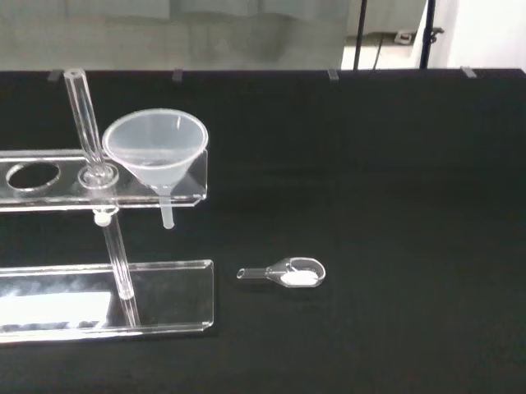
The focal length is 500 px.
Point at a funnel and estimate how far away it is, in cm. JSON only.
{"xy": [156, 143], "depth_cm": 47.5}
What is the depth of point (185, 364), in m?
0.520
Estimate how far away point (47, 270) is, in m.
0.604
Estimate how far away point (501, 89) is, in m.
0.986
